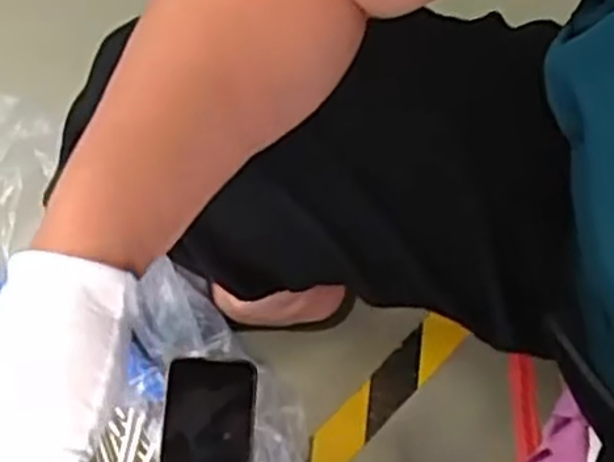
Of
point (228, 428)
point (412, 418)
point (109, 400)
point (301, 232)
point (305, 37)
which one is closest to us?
point (109, 400)

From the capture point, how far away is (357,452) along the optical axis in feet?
2.76

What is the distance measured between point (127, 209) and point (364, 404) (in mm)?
583

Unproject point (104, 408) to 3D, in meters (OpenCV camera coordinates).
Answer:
(-0.070, 0.061, 0.290)

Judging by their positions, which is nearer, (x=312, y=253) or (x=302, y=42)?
(x=302, y=42)

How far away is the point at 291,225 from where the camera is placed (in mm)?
466

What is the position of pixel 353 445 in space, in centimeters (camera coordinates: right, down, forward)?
(4.7, 21.7, 85.8)

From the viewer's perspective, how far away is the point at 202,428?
2.308ft

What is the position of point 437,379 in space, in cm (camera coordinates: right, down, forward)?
(12.6, 14.4, 82.2)

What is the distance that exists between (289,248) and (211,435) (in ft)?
0.93

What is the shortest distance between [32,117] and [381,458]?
0.45 meters

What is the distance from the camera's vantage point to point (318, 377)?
2.750 ft

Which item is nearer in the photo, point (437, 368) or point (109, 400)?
point (109, 400)

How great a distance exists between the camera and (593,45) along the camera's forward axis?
269 millimetres

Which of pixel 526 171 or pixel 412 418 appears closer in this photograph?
pixel 526 171

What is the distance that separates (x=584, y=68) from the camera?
10.99 inches

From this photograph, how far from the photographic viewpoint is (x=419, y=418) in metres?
0.82

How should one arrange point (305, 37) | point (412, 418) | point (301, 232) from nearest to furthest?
point (305, 37) → point (301, 232) → point (412, 418)

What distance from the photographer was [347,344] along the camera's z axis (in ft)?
2.78

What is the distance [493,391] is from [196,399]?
29.6cm

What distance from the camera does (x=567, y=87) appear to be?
295mm

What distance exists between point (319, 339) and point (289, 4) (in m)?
0.51

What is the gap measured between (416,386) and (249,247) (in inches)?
16.53
